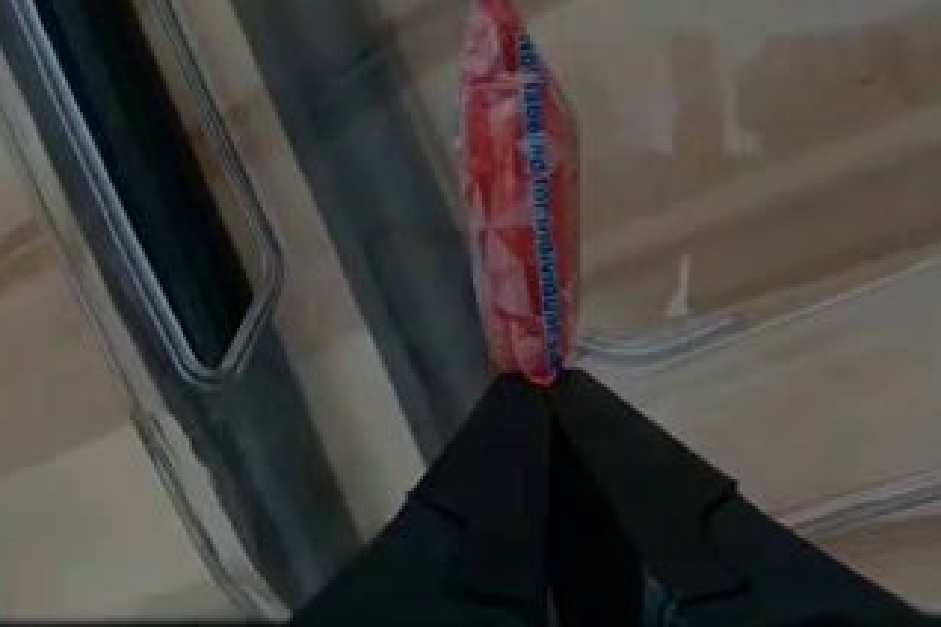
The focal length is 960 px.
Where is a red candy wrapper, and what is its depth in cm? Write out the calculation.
Pixel: (516, 113)
Edge pixels: (460, 150), (578, 150)
Apparent size = 578 − 460 = 118 px
Real size ≈ 1.3 cm
Depth = focal length × real size ÷ apparent size = 960 × 1.3 ÷ 118 = 10.6 cm
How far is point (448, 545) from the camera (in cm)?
6.6
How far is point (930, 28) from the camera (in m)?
0.17
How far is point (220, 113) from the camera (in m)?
0.23
